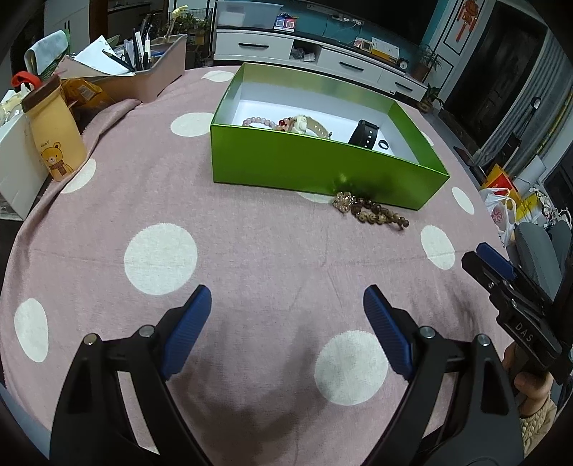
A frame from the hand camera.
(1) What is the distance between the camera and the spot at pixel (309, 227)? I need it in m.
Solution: Around 0.221 m
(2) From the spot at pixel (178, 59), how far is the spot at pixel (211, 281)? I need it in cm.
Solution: Around 46.0 cm
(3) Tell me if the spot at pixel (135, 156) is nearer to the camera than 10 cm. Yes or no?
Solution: No
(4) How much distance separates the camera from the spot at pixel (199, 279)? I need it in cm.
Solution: Around 17.0 cm
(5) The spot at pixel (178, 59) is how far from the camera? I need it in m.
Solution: Around 0.323 m
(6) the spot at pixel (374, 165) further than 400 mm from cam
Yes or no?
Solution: No
